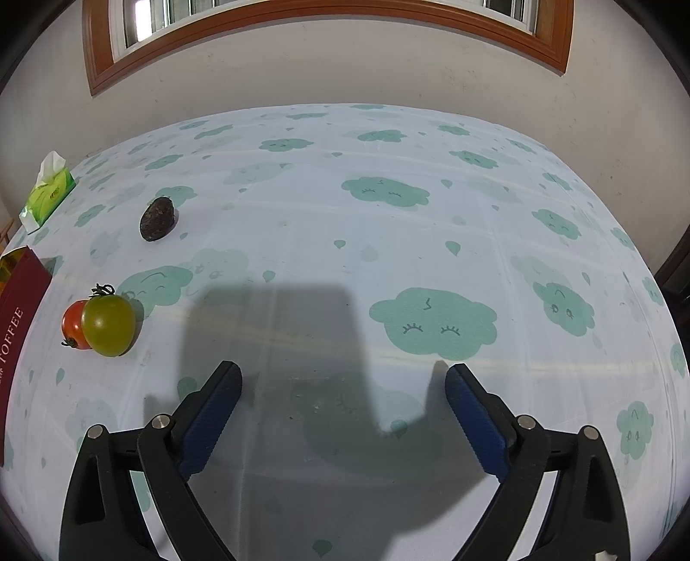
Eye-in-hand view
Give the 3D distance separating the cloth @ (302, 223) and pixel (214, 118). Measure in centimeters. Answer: roughly 43.7 centimeters
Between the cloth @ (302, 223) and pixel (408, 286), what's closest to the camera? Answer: pixel (408, 286)
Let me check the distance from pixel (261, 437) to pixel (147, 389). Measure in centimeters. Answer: roughly 7.0 centimeters
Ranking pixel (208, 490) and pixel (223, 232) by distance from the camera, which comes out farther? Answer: pixel (223, 232)
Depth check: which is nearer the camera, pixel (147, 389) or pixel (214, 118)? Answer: pixel (147, 389)
